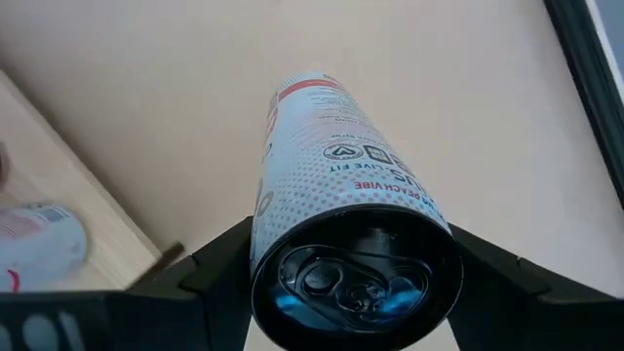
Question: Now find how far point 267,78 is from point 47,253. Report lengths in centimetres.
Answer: 21.3 centimeters

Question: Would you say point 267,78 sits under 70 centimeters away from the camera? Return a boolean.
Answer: true

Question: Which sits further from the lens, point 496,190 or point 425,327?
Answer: point 496,190

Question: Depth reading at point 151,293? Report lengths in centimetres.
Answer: 5.5 centimeters

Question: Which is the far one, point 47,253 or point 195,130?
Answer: point 195,130

